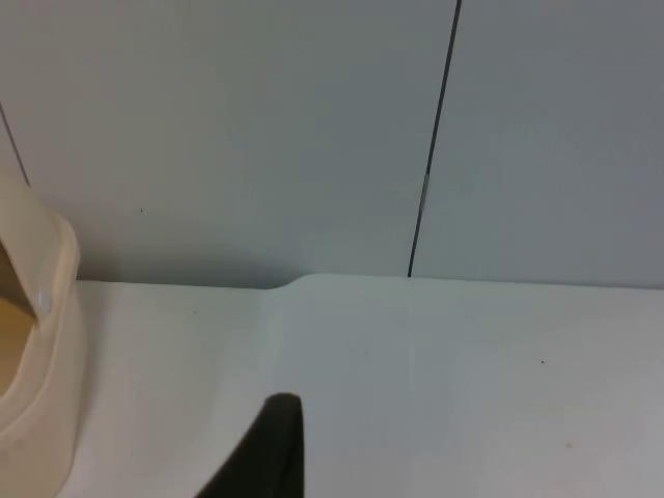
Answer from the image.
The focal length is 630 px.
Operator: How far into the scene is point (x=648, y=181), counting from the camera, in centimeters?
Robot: 60.1 cm
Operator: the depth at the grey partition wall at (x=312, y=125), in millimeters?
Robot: 571 mm
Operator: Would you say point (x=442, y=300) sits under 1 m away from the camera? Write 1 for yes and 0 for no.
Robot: 1
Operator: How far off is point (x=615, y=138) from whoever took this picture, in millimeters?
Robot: 567 mm
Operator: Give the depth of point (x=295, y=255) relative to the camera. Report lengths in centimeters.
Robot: 69.9 cm
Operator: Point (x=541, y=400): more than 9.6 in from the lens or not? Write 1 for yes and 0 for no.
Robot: 1
